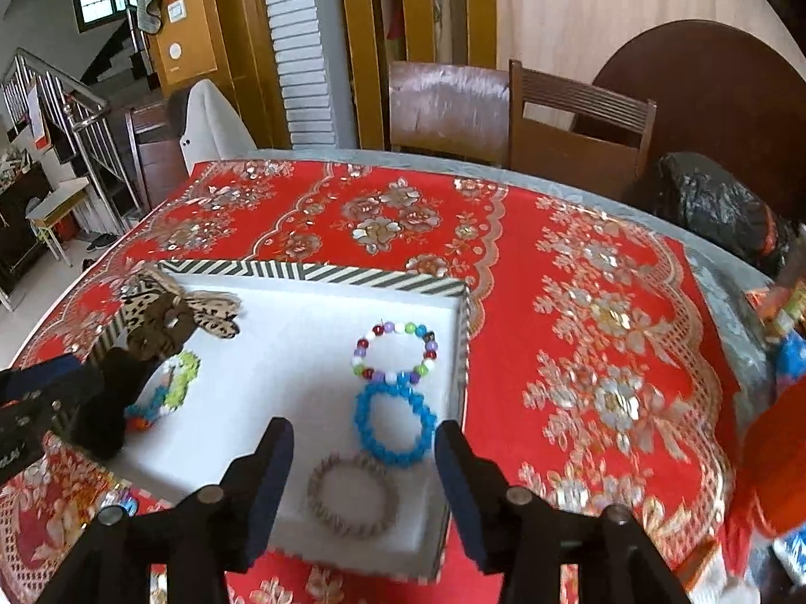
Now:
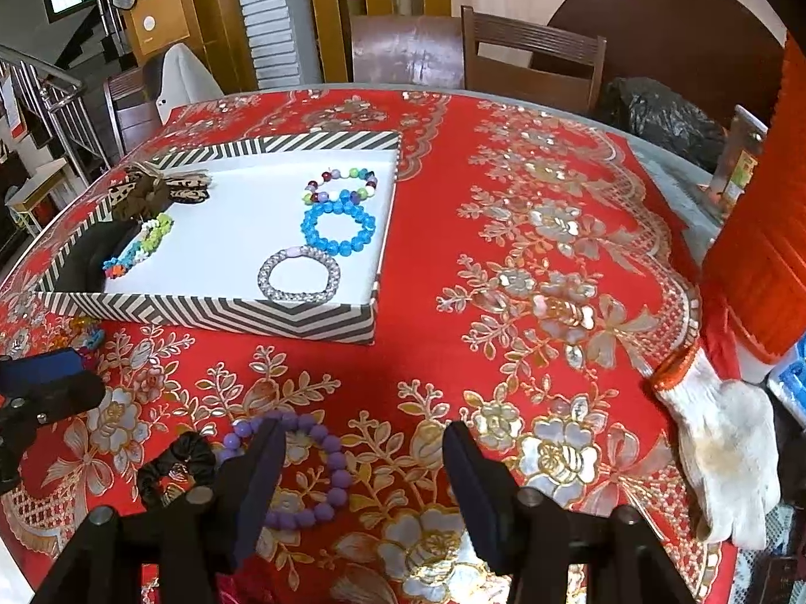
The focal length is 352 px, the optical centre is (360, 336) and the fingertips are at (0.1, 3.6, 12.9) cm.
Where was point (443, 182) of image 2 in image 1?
[507, 344]
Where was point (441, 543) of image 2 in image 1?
out of view
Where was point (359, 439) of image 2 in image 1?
out of view
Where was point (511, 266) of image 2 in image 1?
[569, 475]
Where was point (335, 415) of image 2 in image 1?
out of view
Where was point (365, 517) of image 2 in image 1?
out of view
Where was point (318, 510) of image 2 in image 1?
out of view
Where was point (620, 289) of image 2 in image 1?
[665, 487]
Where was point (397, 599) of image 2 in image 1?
out of view
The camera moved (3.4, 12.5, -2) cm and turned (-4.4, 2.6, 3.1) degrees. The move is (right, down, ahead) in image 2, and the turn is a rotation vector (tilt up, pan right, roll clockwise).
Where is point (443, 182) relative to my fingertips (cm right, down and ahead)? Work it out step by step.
In image 1: (507, 344)
Lens distortion: too large to triangulate
Depth ≈ 30.4 cm
Right of the camera ≈ 7.8 cm
Down from the camera ≈ -14.6 cm
From the fingertips = (right, down, depth) - fingertips = (7.8, -14.6, 30.4) - (0.1, 3.6, 12.9) = (7.7, -18.2, 17.5) cm
Between the fingers? no
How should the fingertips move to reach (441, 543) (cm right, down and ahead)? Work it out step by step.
In image 1: out of view, so can't triangulate
Depth ≈ 14.1 cm
Right of the camera ≈ 3.8 cm
Down from the camera ≈ 9.7 cm
From the fingertips = (right, down, depth) - fingertips = (3.8, 9.7, 14.1) - (0.1, 3.6, 12.9) = (3.7, 6.1, 1.2) cm
Between the fingers? no
